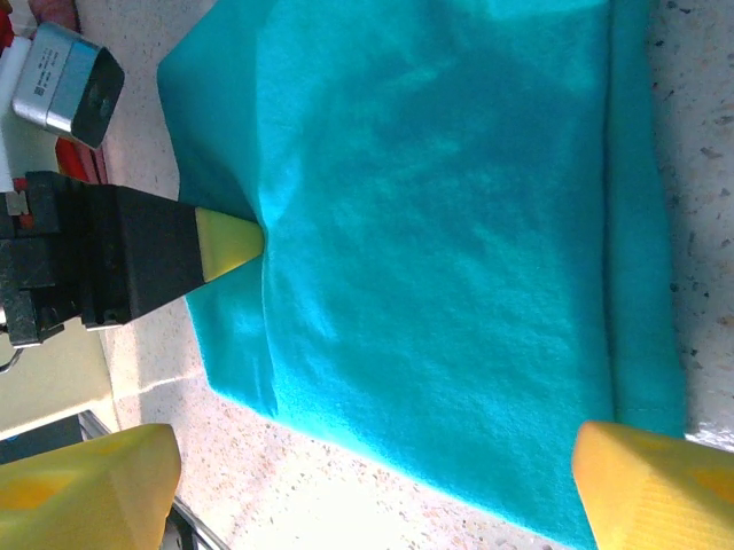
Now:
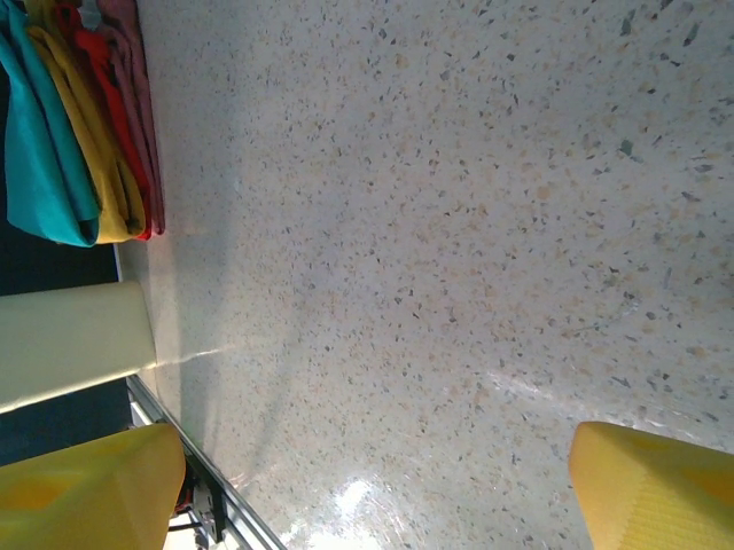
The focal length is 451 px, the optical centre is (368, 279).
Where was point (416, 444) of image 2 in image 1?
hidden
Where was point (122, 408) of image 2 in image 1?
hidden
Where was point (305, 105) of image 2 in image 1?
hidden
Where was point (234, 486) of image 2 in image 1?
[206, 523]
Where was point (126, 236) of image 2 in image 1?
hidden
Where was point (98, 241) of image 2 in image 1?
hidden
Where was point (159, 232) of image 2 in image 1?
hidden
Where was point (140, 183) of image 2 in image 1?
hidden
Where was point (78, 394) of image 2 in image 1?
[23, 438]
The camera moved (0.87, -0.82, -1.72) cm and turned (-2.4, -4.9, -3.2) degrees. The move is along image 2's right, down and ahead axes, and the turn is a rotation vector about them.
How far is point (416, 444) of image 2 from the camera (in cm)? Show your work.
Same point in image 1: hidden, so can't triangulate
Depth by eye ≈ 21.1 cm
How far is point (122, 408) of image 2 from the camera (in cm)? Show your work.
Same point in image 1: hidden, so can't triangulate
Depth by eye ≈ 77.7 cm
